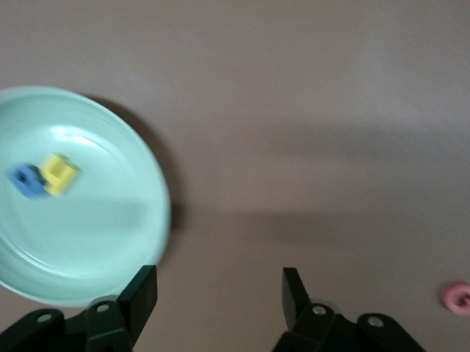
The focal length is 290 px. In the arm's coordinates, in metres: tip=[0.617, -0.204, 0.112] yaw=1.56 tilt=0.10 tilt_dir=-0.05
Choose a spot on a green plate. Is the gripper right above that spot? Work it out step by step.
Green plate: at (74, 246)
Spot straight below the gripper: (227, 221)
Offset right in the image ≈ -0.150 m
Offset up in the image ≈ -0.022 m
Image right, in the arm's axes = (cos(yaw), sin(yaw)) = (cos(1.56), sin(1.56)) = (0.011, 1.000)
Image up, in the arm's axes = (-sin(yaw), cos(yaw)) = (-1.000, 0.011)
Move = offset right × image right + offset up × image up = -0.150 × (0.011, 1.000) + (-0.022) × (-1.000, 0.011) = (0.020, -0.150) m
Target = tip + move = (0.617, -0.204) + (0.020, -0.150) = (0.637, -0.354) m
Distance to move = √(0.020² + (-0.150)²) = 0.151 m
Lined up (within 0.02 m)? 0.151 ≥ 0.02, so no
